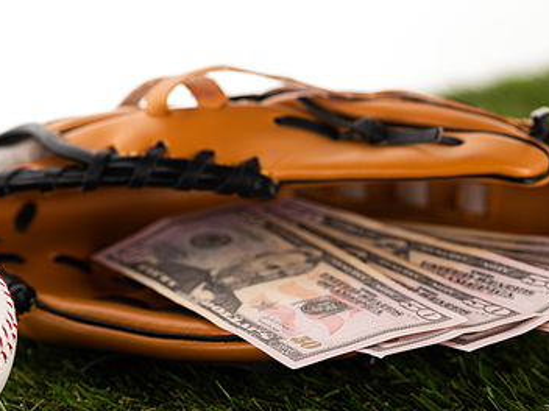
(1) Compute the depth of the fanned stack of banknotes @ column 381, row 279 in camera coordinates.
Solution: 379 mm
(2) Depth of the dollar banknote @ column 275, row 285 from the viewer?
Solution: 378 mm
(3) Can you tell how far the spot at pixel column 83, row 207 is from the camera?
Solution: 420 mm
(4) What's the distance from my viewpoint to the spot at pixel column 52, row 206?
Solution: 412 mm
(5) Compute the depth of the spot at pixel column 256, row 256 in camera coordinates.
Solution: 403 mm
